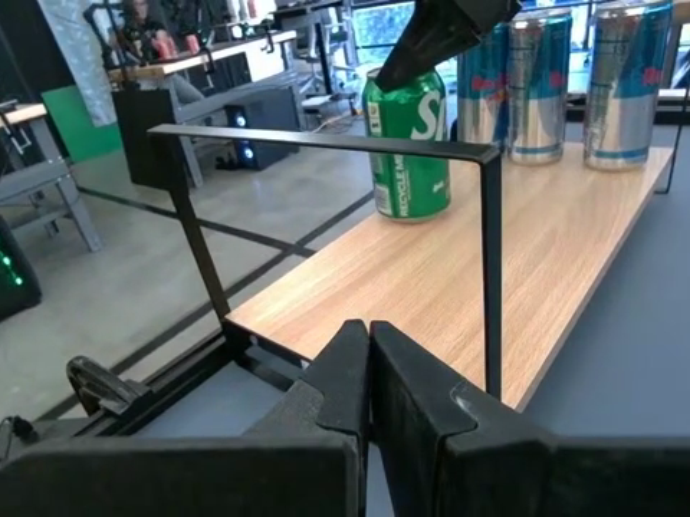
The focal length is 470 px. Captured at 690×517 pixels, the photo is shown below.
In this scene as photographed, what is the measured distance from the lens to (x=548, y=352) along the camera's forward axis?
9.79 inches

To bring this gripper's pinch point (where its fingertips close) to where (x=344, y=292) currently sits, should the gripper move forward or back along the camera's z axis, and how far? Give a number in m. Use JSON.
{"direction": "forward", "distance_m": 0.205}

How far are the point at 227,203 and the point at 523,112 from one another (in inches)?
101.43

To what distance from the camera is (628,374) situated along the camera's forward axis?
10.99 inches

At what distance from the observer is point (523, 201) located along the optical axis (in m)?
0.393

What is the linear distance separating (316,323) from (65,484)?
0.255 meters

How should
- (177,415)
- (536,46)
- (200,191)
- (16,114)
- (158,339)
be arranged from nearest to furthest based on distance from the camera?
(177,415), (536,46), (158,339), (16,114), (200,191)

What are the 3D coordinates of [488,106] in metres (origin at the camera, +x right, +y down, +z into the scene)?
(0.140, -0.149, 0.466)

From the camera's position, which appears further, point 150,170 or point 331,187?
point 150,170

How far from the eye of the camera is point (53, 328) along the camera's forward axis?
1989 mm

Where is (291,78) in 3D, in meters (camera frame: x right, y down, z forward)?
(-0.392, -1.299, 3.348)

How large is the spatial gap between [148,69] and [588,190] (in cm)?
315.8

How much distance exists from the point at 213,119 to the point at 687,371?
333.5 cm

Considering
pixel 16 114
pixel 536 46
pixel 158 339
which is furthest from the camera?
pixel 16 114

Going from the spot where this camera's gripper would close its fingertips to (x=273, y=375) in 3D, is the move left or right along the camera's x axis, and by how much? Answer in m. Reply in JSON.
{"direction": "left", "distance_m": 0.057}

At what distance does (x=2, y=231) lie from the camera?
215.5 cm

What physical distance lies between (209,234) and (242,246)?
0.312 m

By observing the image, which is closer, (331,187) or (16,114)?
(16,114)

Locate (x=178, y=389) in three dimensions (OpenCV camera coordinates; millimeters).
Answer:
(-123, 97, 337)

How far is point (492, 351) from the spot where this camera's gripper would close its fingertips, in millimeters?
83

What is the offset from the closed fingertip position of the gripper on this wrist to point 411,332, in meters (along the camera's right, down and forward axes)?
(0.033, 0.023, 0.161)

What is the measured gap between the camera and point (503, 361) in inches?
9.71

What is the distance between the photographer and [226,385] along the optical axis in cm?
33.5

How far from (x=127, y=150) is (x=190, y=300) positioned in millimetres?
2057

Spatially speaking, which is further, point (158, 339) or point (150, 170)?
point (150, 170)

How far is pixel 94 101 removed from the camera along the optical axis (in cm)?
358.2

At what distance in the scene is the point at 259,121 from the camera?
3.181 metres
